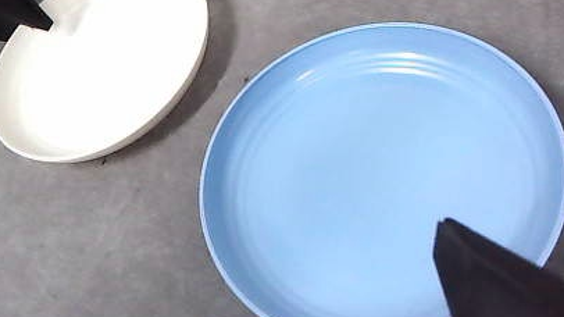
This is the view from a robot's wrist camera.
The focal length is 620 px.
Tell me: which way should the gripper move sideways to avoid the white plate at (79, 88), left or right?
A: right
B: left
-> A
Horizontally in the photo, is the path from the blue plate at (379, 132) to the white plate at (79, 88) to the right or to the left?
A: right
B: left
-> B
